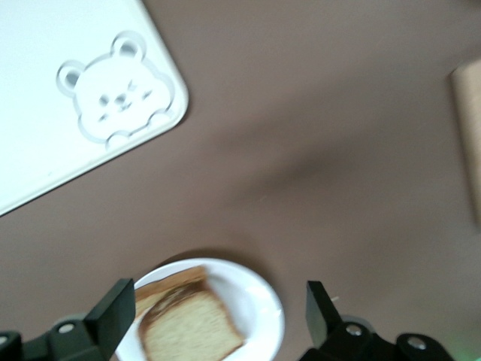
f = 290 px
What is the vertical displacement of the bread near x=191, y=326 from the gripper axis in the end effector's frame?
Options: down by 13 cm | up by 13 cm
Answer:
down by 13 cm
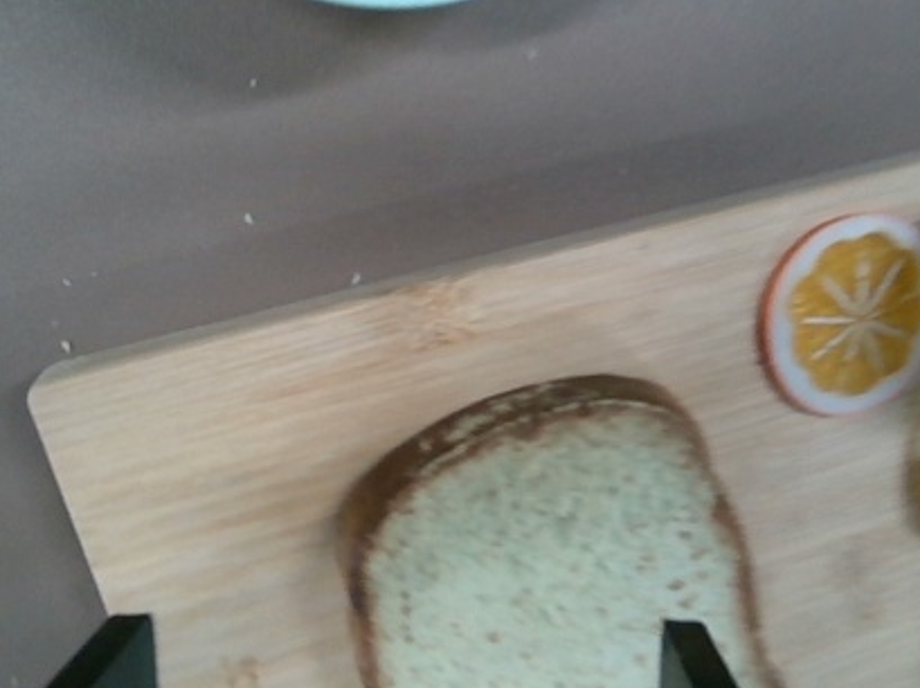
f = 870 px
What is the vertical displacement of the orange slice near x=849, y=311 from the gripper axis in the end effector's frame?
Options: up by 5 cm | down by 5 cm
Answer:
up by 5 cm
